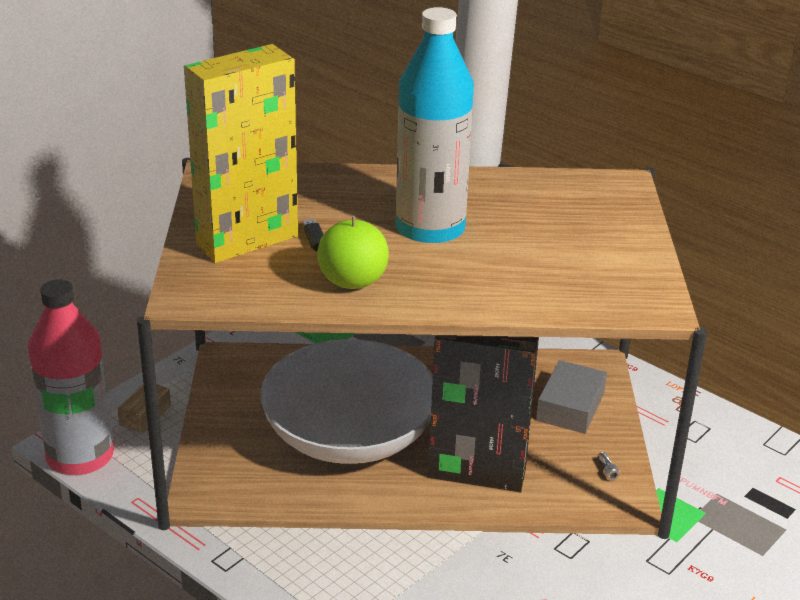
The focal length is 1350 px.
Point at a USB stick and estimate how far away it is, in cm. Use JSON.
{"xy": [313, 233], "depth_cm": 128.5}
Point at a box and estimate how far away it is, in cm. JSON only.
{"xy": [242, 150], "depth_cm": 121.2}
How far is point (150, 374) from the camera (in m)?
1.206
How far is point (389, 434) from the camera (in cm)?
141.7
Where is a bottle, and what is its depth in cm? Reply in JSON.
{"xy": [434, 135], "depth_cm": 123.1}
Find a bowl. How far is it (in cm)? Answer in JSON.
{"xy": [348, 400], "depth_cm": 146.2}
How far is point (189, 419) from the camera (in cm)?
143.7
